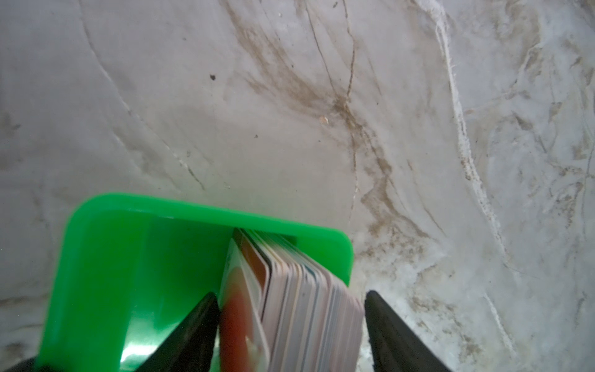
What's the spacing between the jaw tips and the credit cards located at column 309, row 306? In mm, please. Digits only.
35
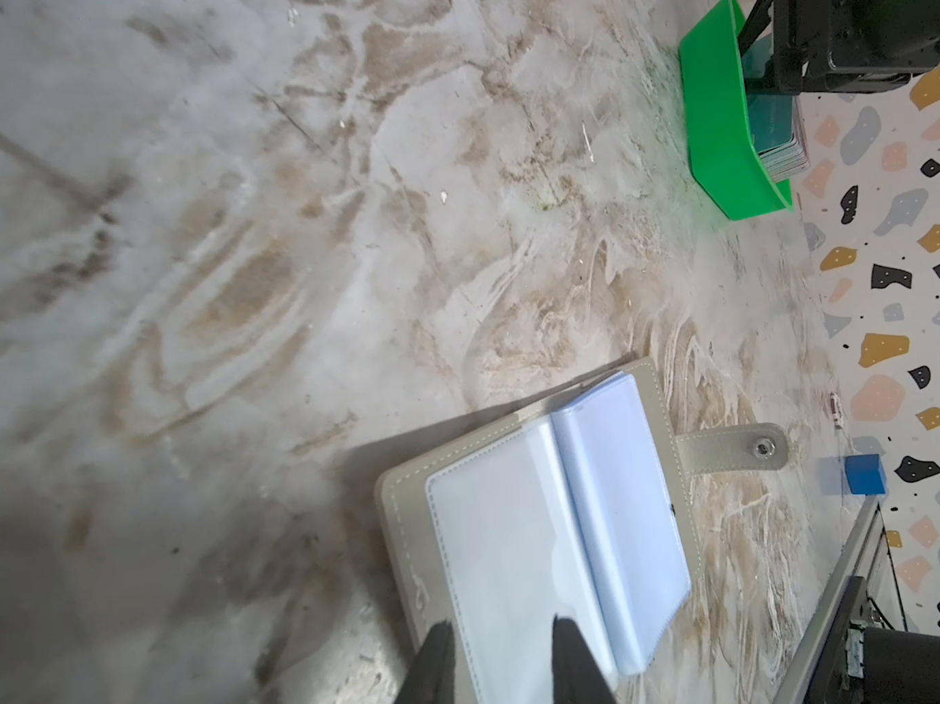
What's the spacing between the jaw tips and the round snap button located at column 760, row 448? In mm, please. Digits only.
170
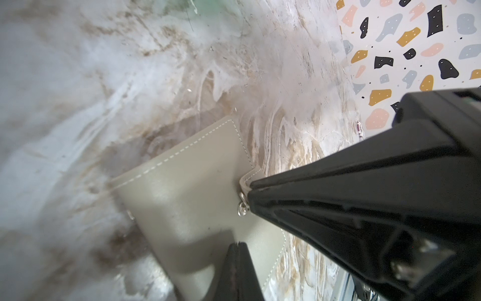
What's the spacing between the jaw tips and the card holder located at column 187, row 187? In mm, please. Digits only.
46
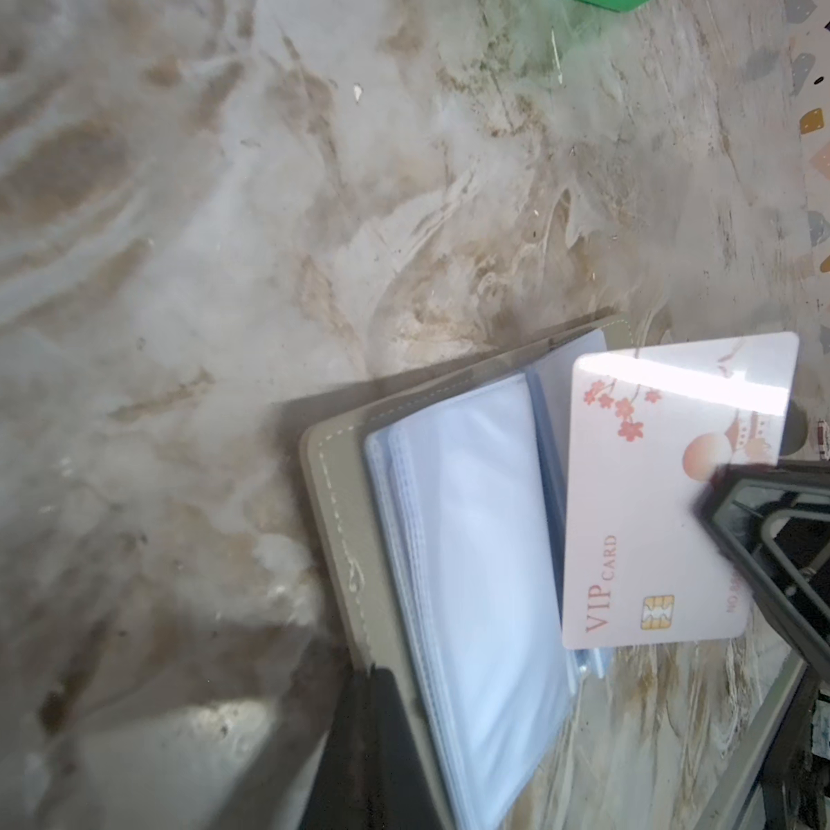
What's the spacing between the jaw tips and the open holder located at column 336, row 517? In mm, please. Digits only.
36
